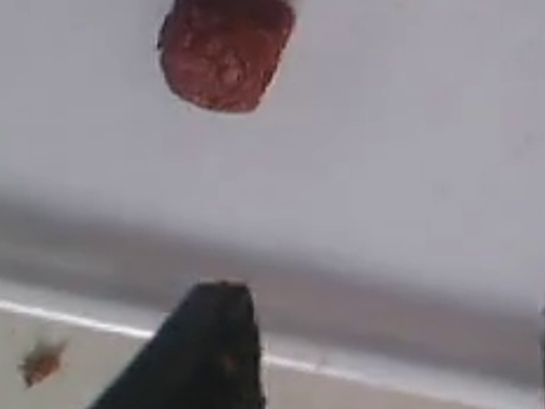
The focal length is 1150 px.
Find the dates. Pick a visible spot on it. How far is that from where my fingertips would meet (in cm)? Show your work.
Where the fingertips would meet: pixel (398, 365), depth ≈ 12.0 cm
Dates: pixel (226, 43), depth ≈ 23.0 cm
Ahead = object depth - fingertip depth = 23.0 - 12.0 = 11.0 cm
Right of the fingertips ≈ -3.3 cm
Down from the fingertips ≈ -3.3 cm
Total distance = sqrt(ahead^2 + right^2 + down^2) = sqrt(11.0^2 + (-3.3)^2 + (-3.3)^2) = 11.9 cm
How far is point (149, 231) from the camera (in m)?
0.250
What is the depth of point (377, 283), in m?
0.258
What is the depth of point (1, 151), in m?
0.246
